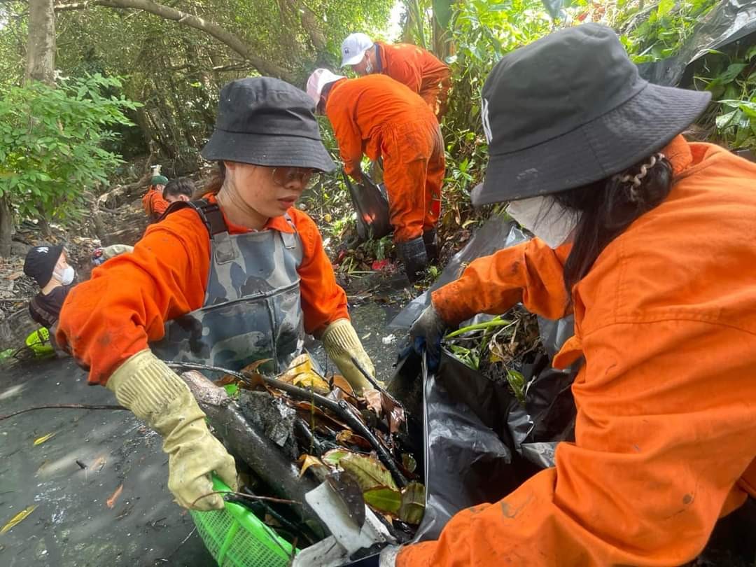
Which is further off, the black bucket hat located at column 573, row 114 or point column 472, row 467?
point column 472, row 467

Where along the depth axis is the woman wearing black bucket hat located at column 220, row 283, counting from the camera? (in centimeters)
114.3 cm

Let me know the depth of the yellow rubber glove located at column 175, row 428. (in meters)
0.953 m

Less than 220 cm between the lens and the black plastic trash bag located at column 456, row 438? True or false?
true

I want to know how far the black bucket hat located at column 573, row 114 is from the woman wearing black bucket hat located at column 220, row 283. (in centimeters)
77.7 cm

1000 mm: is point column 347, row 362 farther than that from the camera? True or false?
true

